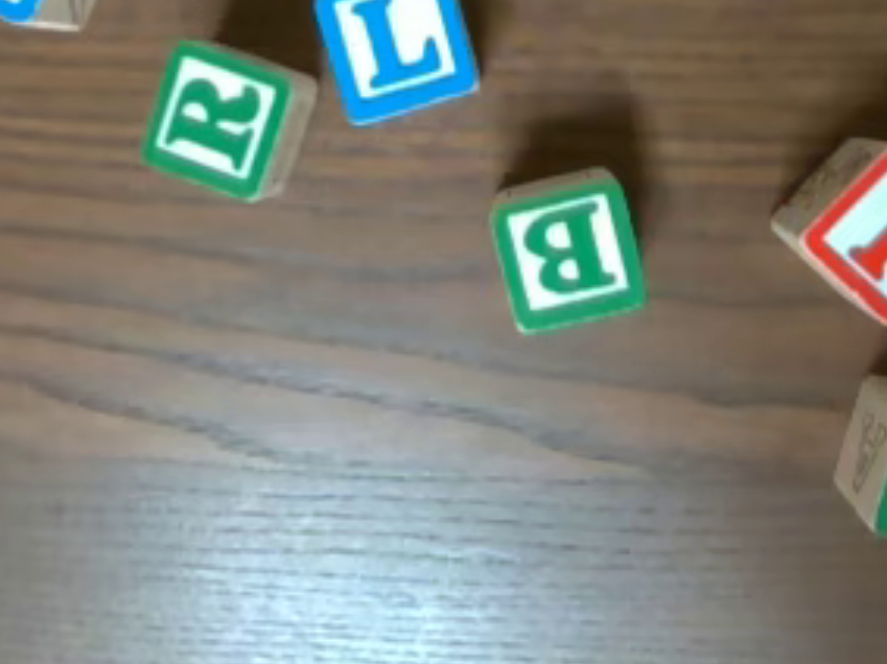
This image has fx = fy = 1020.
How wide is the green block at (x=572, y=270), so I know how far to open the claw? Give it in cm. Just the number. 3.0
